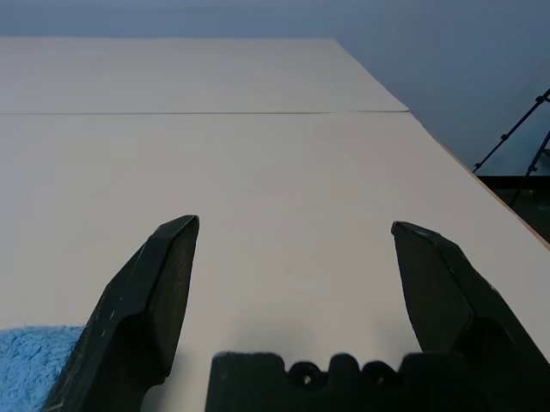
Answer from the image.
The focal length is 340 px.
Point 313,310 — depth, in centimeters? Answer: 19.2
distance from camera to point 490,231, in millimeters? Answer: 238
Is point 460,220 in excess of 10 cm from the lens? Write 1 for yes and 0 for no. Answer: 1
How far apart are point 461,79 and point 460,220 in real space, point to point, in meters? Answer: 0.945
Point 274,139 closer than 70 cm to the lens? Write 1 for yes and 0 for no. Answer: 1
